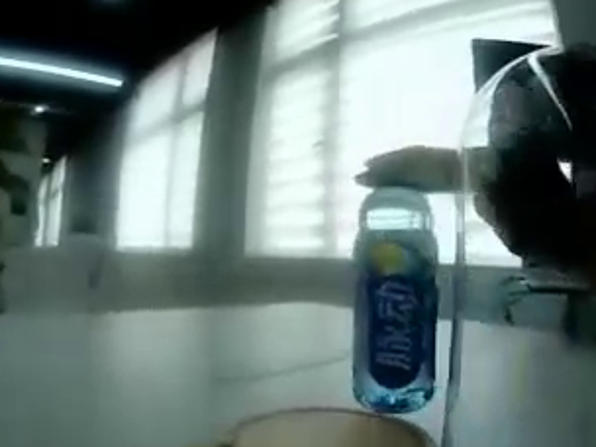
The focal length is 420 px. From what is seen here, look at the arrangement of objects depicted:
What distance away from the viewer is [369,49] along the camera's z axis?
1.957 meters

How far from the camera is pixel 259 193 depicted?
247.6 cm

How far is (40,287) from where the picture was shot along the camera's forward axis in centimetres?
116.1

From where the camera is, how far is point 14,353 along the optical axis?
0.532 metres

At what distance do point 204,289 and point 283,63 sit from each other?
1.572m

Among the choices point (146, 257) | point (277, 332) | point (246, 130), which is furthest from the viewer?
point (146, 257)

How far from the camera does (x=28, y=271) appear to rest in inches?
44.00

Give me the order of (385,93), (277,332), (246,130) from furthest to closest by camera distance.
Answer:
(246,130)
(385,93)
(277,332)

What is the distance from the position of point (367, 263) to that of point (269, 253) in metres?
2.054

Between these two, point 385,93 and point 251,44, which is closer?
point 385,93

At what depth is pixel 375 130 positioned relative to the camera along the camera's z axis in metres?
1.898

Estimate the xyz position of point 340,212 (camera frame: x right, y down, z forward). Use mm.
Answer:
(202, -53, 2008)

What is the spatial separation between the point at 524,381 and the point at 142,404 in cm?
50.0

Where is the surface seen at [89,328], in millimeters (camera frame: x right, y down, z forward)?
(-460, 210, 805)

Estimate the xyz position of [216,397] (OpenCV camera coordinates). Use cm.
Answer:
(-9.8, 19.5, 44.5)

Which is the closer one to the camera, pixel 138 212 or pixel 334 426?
pixel 334 426

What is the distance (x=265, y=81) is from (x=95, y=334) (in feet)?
6.917

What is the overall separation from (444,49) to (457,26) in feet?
0.432

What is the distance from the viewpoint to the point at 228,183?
271.6 centimetres

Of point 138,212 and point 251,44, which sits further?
point 138,212

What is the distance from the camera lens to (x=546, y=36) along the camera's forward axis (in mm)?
1299

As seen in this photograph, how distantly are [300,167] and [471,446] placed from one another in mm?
2003

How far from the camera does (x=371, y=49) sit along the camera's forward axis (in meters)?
1.949
